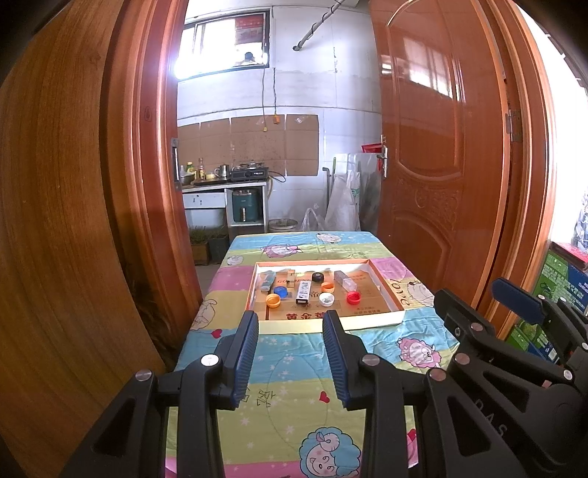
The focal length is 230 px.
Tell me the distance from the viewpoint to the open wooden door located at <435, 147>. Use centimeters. 72cm
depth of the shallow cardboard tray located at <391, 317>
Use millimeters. 375mm
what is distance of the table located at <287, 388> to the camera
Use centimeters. 27cm
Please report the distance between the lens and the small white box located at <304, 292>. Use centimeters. 47cm
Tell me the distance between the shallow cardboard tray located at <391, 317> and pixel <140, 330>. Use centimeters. 42cm
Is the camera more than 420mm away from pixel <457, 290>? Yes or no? yes
